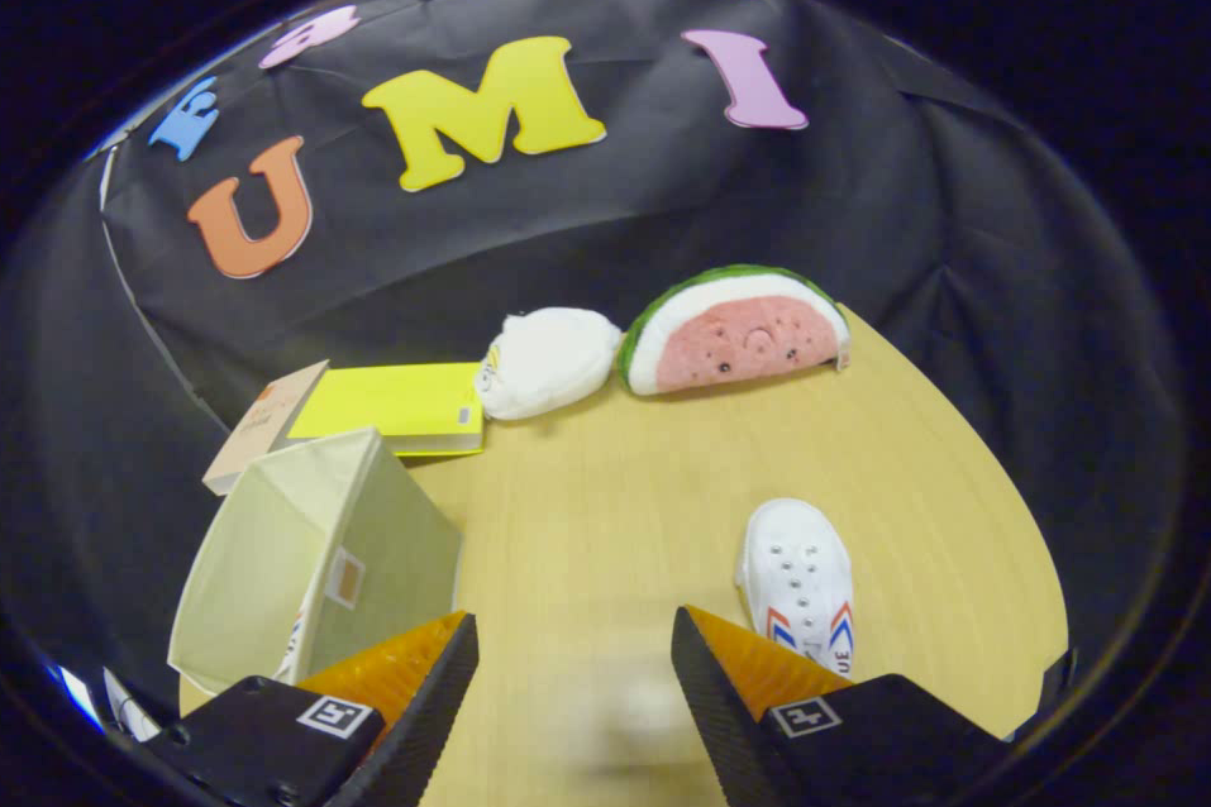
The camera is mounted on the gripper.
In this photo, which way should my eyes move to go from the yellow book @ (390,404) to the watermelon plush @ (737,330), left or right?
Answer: Right.
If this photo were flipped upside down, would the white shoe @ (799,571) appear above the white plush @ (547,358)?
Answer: Yes.
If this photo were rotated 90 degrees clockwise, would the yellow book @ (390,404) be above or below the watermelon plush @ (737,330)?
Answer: Above.
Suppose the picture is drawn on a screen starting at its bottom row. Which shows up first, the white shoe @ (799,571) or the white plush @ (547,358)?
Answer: The white shoe.
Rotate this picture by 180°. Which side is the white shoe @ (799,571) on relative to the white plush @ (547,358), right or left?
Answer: Left.
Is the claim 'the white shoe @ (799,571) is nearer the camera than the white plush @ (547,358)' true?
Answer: Yes.
